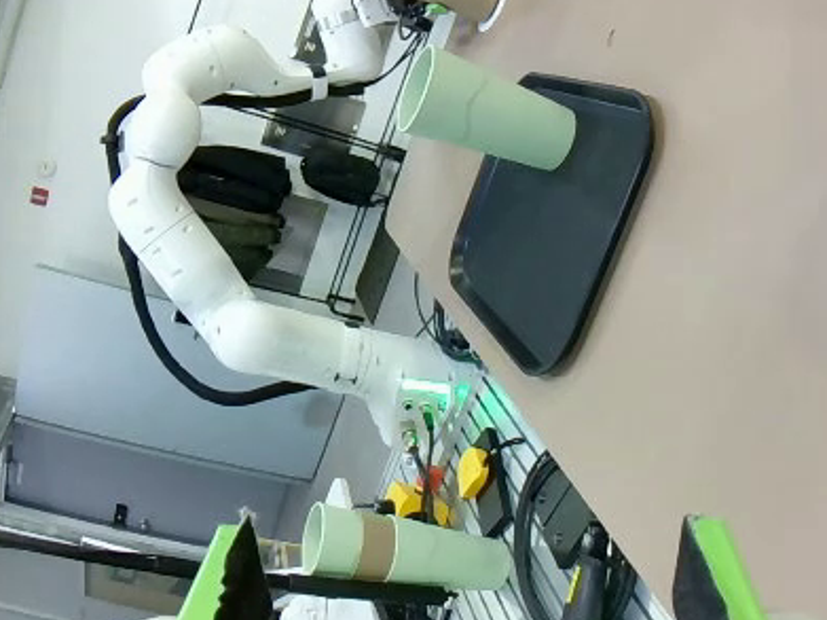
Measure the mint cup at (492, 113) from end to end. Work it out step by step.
Real size ≈ 17.5 cm
Endpoints: (404, 84), (573, 141)
Size in pixels = √((573 − 404)² + (141 − 84)²) = 178 px
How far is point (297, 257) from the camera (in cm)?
469.3
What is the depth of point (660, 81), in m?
0.603
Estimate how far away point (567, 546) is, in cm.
80.4
